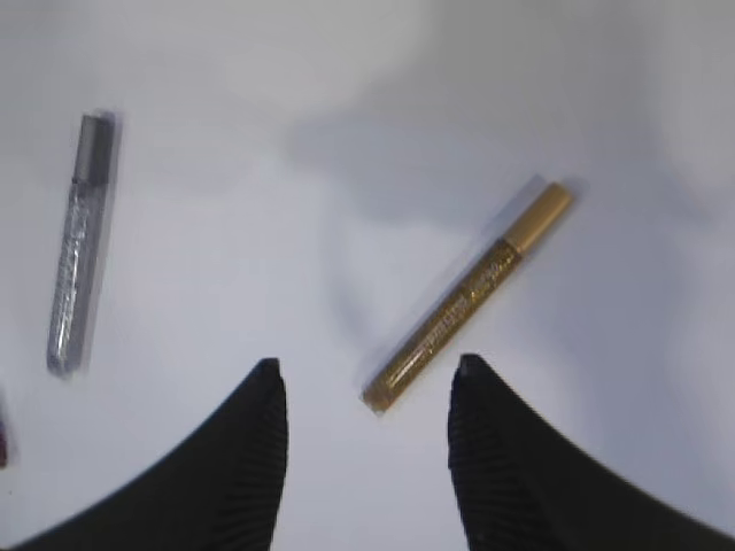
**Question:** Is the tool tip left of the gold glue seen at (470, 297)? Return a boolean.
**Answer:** True

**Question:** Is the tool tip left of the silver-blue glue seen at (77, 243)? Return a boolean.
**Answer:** False

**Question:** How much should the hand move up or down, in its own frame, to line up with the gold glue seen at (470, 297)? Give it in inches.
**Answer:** Down: 1.9 in

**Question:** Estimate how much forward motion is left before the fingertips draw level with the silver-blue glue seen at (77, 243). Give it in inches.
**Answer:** 6.3 in

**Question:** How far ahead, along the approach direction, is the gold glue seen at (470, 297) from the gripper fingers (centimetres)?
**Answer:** 11.7 cm

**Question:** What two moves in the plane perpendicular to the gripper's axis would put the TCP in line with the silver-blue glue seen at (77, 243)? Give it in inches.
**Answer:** Left: 5.4 in and down: 1.5 in

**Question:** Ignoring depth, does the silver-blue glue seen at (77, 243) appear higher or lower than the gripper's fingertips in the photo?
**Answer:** Higher

